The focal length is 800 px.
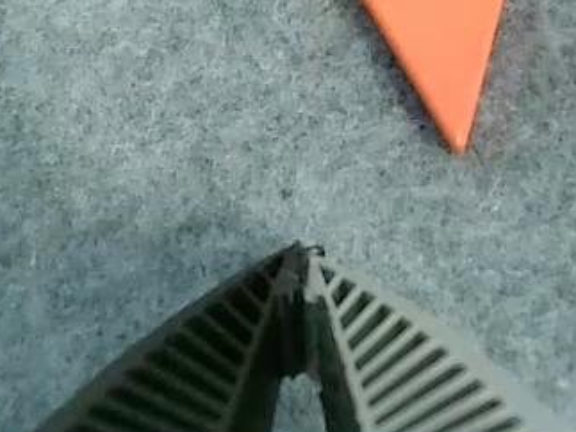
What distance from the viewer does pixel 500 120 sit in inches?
5.34

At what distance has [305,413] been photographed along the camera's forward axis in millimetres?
140

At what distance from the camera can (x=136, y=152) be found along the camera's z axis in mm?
150

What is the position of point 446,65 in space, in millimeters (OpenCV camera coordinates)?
(26, -25, 129)

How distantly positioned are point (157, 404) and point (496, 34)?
8.5 cm

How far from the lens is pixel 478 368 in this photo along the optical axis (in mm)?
92

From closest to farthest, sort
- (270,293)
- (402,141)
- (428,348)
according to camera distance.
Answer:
1. (428,348)
2. (270,293)
3. (402,141)

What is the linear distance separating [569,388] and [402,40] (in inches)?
2.46

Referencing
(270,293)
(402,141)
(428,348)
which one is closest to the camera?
(428,348)

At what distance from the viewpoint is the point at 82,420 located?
0.090 m

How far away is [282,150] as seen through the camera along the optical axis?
14.4cm

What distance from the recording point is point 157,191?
0.149 meters

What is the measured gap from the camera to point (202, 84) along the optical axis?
0.487 ft

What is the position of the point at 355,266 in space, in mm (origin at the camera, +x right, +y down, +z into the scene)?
(12, 9, 138)

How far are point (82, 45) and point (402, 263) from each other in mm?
73

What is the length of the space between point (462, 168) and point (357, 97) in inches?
0.89

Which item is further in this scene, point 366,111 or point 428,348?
point 366,111

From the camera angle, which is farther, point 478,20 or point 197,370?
point 478,20

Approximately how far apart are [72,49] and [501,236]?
0.286 feet

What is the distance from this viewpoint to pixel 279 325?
0.118 meters

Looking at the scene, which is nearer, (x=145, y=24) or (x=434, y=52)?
(x=434, y=52)

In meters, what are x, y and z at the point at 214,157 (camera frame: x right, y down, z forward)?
(-0.013, -0.011, 0.147)

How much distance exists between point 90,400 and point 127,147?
0.067 meters
